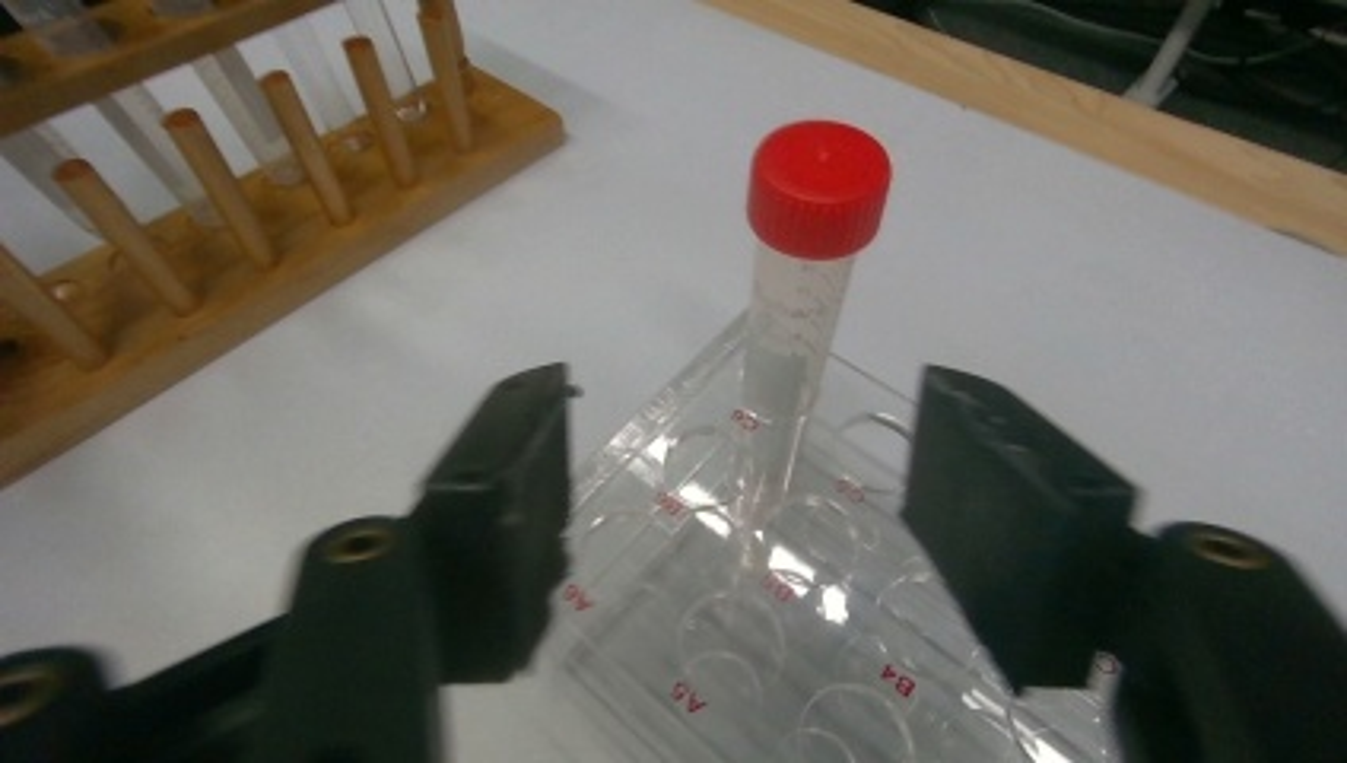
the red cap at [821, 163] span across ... 2 cm
